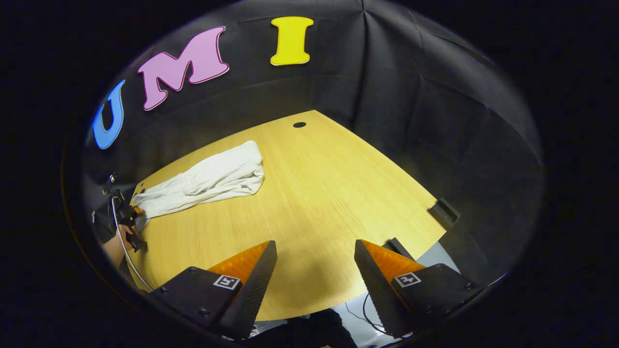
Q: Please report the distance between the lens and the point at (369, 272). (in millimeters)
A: 91 millimeters
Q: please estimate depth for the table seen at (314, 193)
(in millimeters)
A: 355 millimeters
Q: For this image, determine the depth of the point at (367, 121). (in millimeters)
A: 704 millimeters
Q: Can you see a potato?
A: nope
